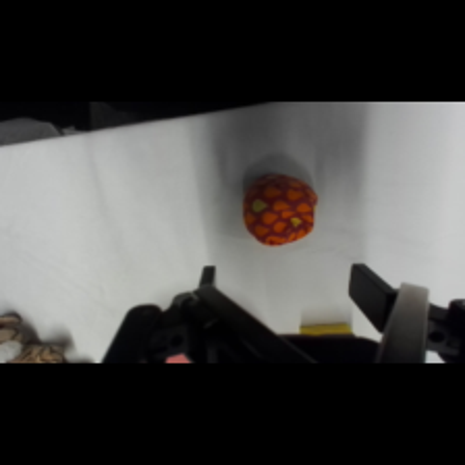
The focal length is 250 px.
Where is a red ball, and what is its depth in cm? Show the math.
Location: (279, 208)
Endpoints: (243, 210), (314, 210)
Span in the image = 314 - 243 = 71 px
Actual span ≈ 6.1 cm
Distance = focal length · actual span / span in the image = 250 · 6.1 / 71 = 21.5 cm
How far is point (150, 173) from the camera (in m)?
0.255
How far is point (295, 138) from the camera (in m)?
0.240
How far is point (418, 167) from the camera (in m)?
0.242
